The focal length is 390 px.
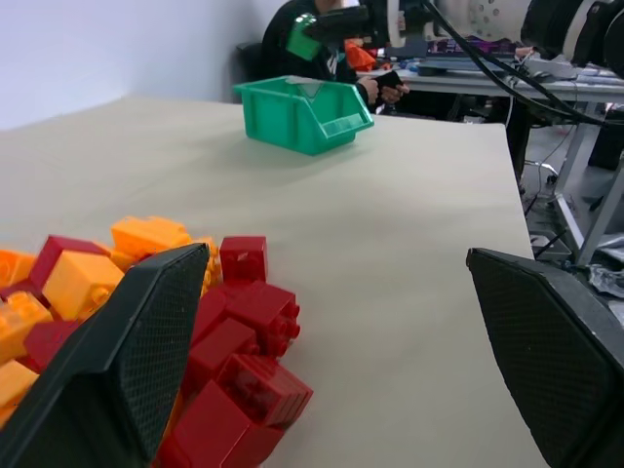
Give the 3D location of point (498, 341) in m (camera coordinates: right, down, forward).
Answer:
(0.042, 0.024, 0.086)

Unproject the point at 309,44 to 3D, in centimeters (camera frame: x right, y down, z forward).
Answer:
(-0.3, -20.5, 40.9)

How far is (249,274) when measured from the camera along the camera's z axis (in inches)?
10.11

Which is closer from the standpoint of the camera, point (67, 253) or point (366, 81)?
point (67, 253)

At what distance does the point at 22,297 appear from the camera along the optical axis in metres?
0.200

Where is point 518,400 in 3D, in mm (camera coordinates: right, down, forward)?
(43, 34, 78)

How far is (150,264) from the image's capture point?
0.254 feet

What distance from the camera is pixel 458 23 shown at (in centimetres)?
36.0

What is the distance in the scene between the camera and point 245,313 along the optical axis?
200 mm

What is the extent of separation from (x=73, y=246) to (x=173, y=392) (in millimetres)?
188

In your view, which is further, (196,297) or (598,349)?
(196,297)

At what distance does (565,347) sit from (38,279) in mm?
254

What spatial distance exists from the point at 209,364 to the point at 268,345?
1.48 inches

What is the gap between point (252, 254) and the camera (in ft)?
0.824

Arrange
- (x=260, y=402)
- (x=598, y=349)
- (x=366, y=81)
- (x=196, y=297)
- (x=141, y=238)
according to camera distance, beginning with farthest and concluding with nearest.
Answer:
1. (x=366, y=81)
2. (x=141, y=238)
3. (x=260, y=402)
4. (x=196, y=297)
5. (x=598, y=349)

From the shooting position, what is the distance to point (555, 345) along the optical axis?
0.067m

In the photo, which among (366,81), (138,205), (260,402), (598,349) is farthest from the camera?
(366,81)

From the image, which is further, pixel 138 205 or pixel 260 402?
pixel 138 205

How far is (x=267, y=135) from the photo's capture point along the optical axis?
0.568 metres

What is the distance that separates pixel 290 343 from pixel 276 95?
1.260ft

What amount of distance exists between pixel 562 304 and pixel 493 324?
2.3cm

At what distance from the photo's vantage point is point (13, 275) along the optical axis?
0.235 meters

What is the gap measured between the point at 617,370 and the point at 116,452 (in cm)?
7.8
